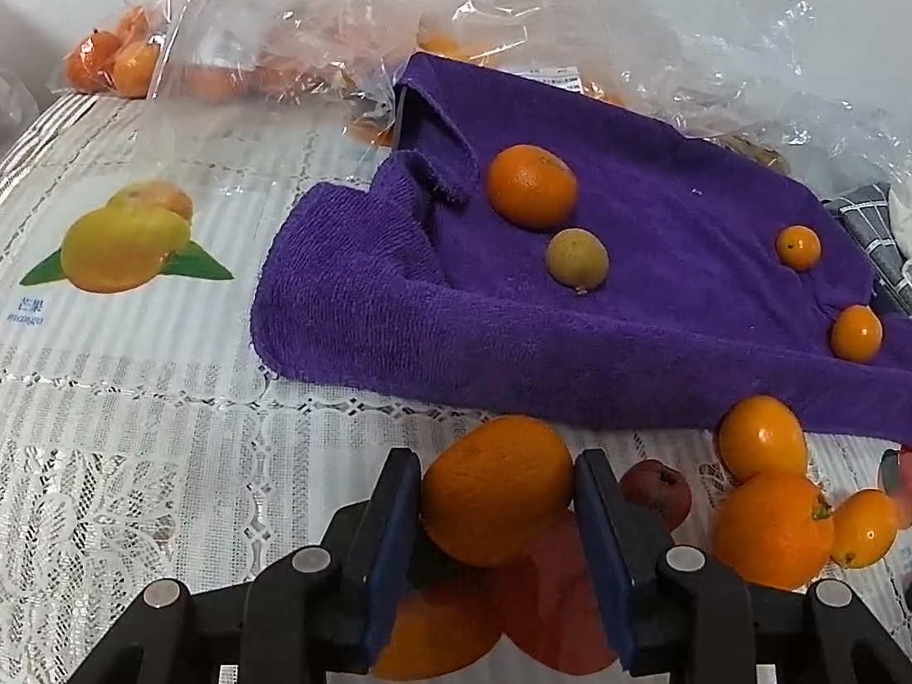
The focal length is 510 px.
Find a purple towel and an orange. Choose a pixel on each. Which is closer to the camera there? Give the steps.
Purple towel: at (587, 288), depth ≈ 20.4 cm
Orange: at (496, 487), depth ≈ 10.8 cm
Comparison: 10.8 < 20.4
Closer: orange
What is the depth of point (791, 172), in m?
0.40
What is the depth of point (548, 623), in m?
0.12
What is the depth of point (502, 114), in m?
0.28
